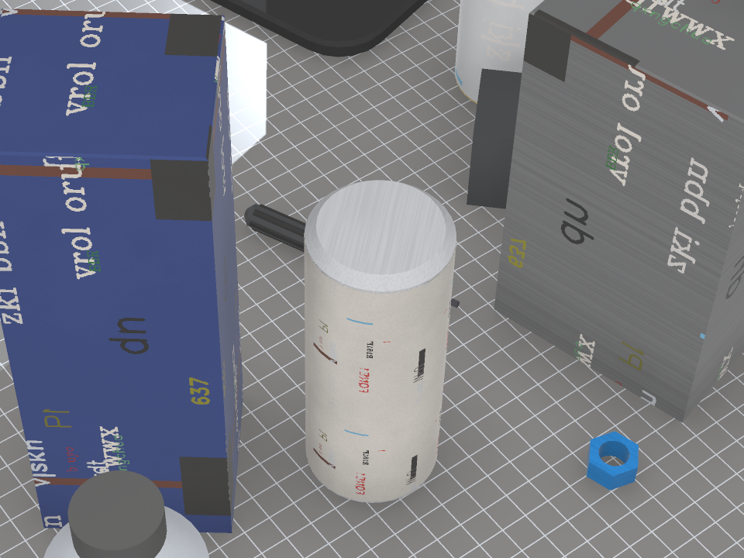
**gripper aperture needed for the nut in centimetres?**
2.0 centimetres.

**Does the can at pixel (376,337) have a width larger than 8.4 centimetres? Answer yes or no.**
No.

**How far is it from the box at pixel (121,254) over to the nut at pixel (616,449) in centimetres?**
24.3 centimetres.

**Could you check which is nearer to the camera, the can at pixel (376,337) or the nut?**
The can.

